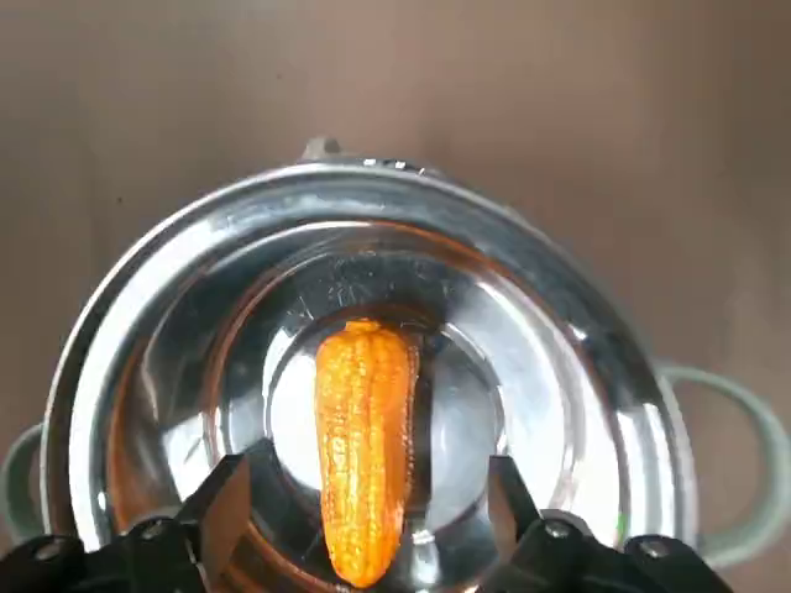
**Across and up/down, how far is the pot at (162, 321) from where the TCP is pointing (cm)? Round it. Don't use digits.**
Left nine centimetres, then up four centimetres.

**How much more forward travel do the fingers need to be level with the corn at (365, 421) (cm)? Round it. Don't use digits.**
Five centimetres.

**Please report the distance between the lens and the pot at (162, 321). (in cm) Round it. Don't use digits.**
Twenty centimetres.

